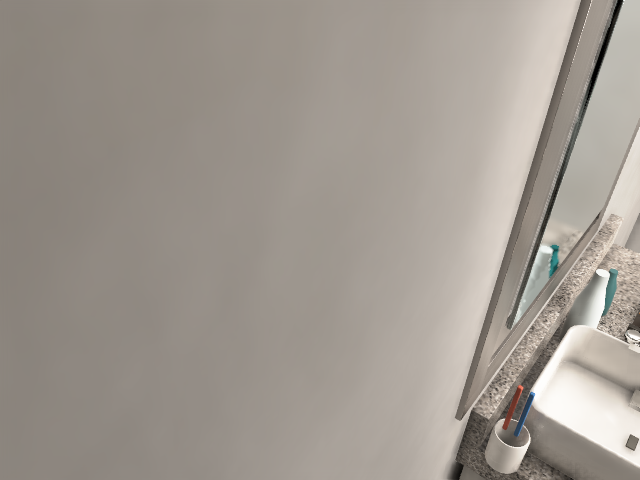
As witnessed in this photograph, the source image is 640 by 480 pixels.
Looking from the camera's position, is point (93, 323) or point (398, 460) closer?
point (93, 323)

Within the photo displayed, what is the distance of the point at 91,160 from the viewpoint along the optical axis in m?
0.235

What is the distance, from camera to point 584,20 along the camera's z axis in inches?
27.27

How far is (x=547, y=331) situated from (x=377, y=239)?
43.93 inches

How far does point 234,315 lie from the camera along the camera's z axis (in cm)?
36.5

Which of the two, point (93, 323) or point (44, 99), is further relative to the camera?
point (93, 323)

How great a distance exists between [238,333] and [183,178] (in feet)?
0.431

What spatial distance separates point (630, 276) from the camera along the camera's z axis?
1827mm

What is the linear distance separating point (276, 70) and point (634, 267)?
6.137 feet

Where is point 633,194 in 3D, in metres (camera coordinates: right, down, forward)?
(1.222, -0.177, 2.309)

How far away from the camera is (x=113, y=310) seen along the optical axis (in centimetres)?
27.9

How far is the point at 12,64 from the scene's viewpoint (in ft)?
0.641

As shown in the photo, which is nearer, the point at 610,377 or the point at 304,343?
the point at 304,343

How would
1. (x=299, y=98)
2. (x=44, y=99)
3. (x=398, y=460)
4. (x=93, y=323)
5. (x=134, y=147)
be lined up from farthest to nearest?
(x=398, y=460), (x=299, y=98), (x=93, y=323), (x=134, y=147), (x=44, y=99)

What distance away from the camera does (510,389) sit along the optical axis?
1.319 meters

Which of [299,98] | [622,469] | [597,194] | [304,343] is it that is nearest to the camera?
[299,98]

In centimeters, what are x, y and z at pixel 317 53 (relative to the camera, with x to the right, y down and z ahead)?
(-0.1, -10.2, 32.5)

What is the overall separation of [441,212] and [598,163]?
0.723 metres

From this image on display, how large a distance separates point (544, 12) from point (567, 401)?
3.511 feet

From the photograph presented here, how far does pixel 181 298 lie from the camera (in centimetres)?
31.6

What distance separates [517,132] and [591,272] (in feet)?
4.034

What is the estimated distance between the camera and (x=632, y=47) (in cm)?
96.0

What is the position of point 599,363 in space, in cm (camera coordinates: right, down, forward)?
(69.0, 30.5, 146.2)
